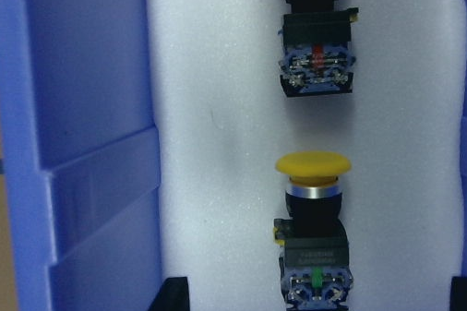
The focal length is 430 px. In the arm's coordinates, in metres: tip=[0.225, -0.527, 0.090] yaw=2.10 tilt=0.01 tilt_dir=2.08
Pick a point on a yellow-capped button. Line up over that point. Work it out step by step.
Yellow-capped button: pixel (313, 221)
Spot straight below the gripper: (315, 242)
Offset right in the image ≈ -0.001 m
Offset up in the image ≈ 0.009 m
Image right, in the arm's axes = (cos(yaw), sin(yaw)) = (cos(2.10), sin(2.10)) = (-0.505, 0.863)
Image up, in the arm's axes = (-sin(yaw), cos(yaw)) = (-0.863, -0.505)
Move = offset right * image right + offset up * image up = -0.001 * (-0.505, 0.863) + 0.009 * (-0.863, -0.505) = (-0.007, -0.005) m
Target = tip + move = (0.225, -0.527) + (-0.007, -0.005) = (0.218, -0.532) m
Length of the move = sqrt((-0.007)^2 + (-0.005)^2) = 0.009 m
Lined up before the move (within 0.02 m)? 0.009 < 0.02, so yes
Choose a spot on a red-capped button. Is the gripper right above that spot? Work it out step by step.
Red-capped button: pixel (311, 10)
Spot straight below the gripper: (315, 242)
Offset right in the image ≈ 0.000 m
Offset up in the image ≈ 0.110 m
Image right, in the arm's axes = (cos(yaw), sin(yaw)) = (cos(2.10), sin(2.10)) = (-0.505, 0.863)
Image up, in the arm's axes = (-sin(yaw), cos(yaw)) = (-0.863, -0.505)
Move = offset right * image right + offset up * image up = 0.000 * (-0.505, 0.863) + 0.110 * (-0.863, -0.505) = (-0.095, -0.056) m
Target = tip + move = (0.225, -0.527) + (-0.095, -0.056) = (0.130, -0.583) m
Length of the move = sqrt((-0.095)^2 + (-0.056)^2) = 0.110 m
Lined up (within 0.02 m)? 0.110 >= 0.02, so no
